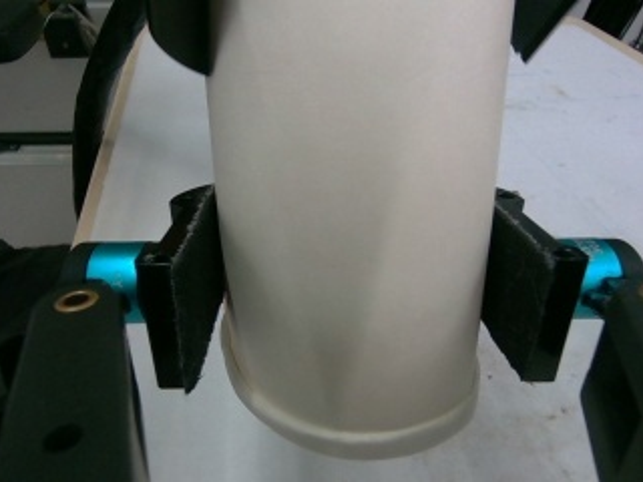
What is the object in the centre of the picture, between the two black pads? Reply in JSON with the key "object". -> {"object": "off-white cylinder with a rounded rim at its lower end"}
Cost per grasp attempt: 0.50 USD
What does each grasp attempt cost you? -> 0.50 USD
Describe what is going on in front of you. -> Your gripper has its two black pads on either side of a smooth, off-white cylinder with a rounded rim at the bottom. Behind it is a white tabletop with some faint marks and a light tan edge. Parts of the gripper are bright blue.
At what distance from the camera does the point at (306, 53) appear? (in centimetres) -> 6.8 cm
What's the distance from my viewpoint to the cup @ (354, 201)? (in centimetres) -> 7.4 cm
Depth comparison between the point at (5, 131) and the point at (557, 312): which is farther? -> the point at (5, 131)
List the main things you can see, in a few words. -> white cylindrical object, black gripper, white tabletop
